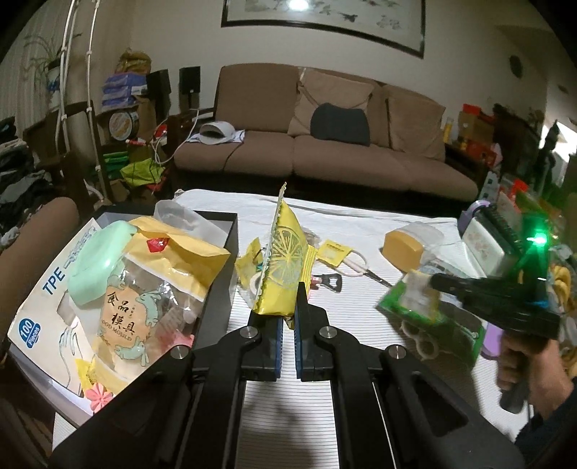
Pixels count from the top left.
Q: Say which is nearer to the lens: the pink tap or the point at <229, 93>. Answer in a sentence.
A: This photo doesn't show any pink tap.
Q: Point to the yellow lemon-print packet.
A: <285, 253>
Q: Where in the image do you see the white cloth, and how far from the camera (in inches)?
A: <289, 390>, 9 inches
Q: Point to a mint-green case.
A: <97, 263>
